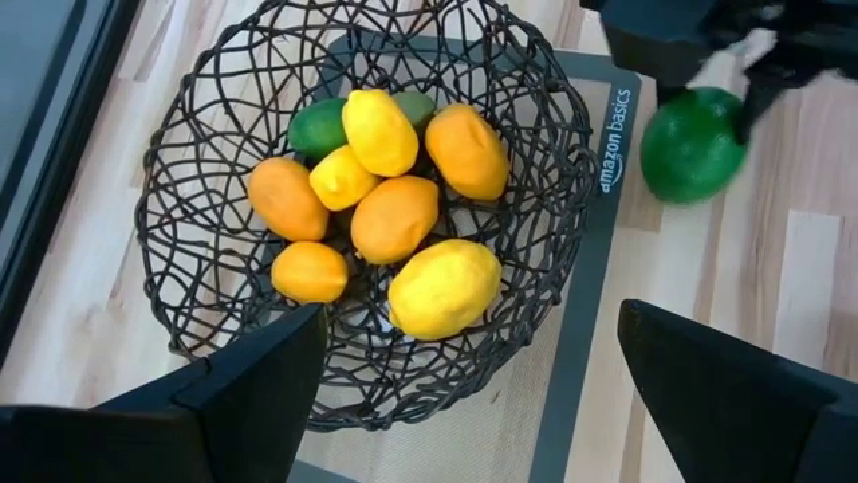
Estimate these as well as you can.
Operator: Looking at this image, which object is closer to the gripper's fingertips: the yellow fruit @ (445,287) or the yellow lemon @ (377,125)?
Robot: The yellow fruit.
Operator: where is the yellow lemon @ (377,125) relative to the basket @ (451,48) in camera left/right, up/down, forward/back terms?
Robot: Left 5.5cm, down 10.2cm, back 10.6cm.
